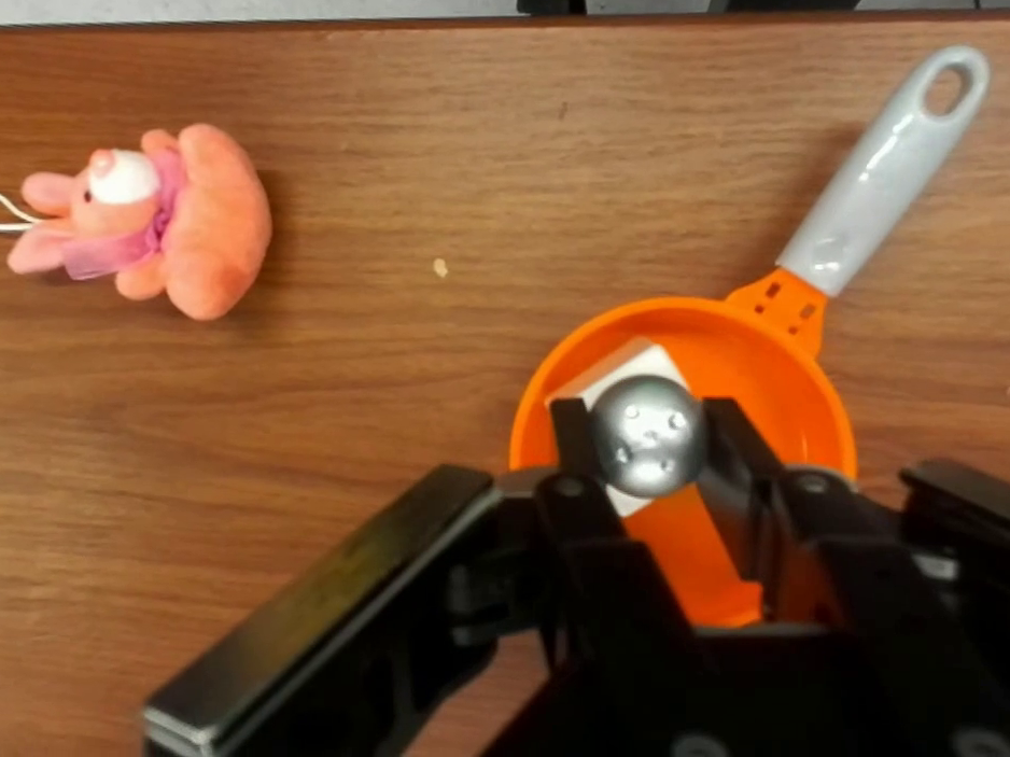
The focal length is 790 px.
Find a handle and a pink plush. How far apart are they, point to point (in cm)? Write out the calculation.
Handle: at (908, 141), depth ≈ 18.8 cm
Pink plush: at (162, 214), depth ≈ 23.0 cm
Gap in the image plane ≈ 19.6 cm
Depth gap = 23.0 - 18.8 = 4.2 cm
Straight-line distance = √(gap in the image plane² + depth gap²) = √(19.6² + 4.2²) = 20.0 cm
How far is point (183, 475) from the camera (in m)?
0.258
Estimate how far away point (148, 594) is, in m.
0.262
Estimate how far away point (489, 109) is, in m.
0.239
